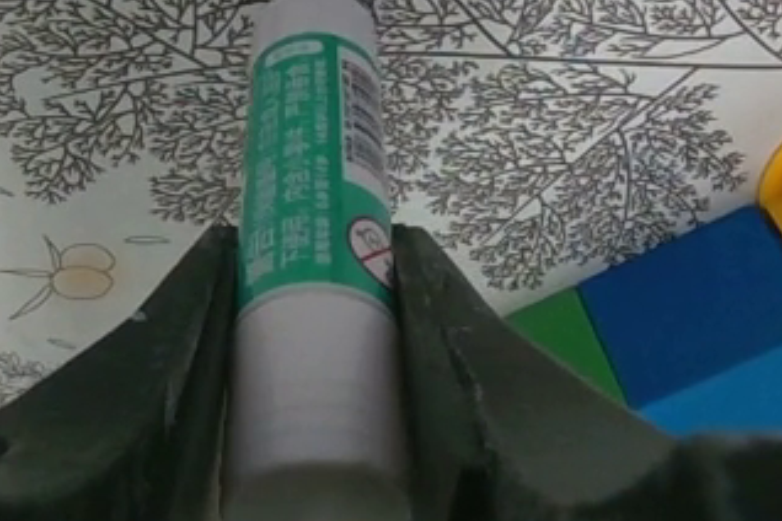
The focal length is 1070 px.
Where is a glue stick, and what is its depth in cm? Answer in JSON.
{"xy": [315, 423], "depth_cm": 10.2}
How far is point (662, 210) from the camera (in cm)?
20.9
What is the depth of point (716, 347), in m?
0.20
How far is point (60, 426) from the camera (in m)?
0.08
